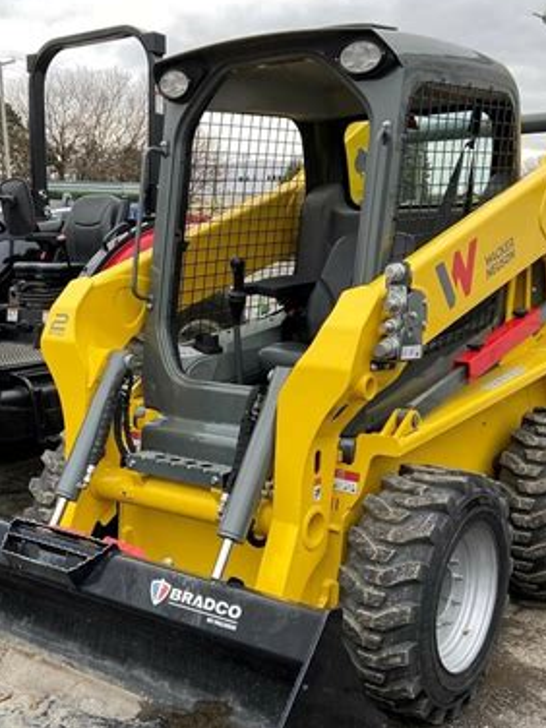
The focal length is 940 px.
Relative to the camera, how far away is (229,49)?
3471 millimetres

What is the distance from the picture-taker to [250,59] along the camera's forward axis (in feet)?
11.5

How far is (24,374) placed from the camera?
18.3 ft

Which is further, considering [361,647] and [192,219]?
[192,219]

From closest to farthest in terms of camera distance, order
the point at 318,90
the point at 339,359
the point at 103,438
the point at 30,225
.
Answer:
the point at 339,359
the point at 103,438
the point at 318,90
the point at 30,225

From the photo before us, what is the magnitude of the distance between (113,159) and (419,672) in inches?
1396

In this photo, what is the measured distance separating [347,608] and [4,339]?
3.98m

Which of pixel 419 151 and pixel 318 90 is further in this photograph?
pixel 318 90

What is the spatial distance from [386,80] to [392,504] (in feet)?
4.59

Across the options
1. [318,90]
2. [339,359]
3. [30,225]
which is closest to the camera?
[339,359]

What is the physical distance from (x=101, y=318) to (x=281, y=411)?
1126 millimetres

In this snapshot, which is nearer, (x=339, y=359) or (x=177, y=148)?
(x=339, y=359)

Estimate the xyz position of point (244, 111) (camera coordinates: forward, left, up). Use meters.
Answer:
(3.95, 0.12, 1.03)

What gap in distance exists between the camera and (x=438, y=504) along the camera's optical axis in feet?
10.0

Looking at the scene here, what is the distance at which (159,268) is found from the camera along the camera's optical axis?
3.79 m

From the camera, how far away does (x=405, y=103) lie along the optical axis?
3.23m

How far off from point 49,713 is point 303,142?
107 inches

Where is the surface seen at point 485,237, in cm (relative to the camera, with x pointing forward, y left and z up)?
(351, -76, 45)

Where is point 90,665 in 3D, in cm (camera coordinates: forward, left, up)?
(297, 59, -98)

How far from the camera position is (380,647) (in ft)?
9.59

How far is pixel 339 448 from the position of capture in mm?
3149

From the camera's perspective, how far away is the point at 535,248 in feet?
12.9

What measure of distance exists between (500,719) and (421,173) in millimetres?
1983
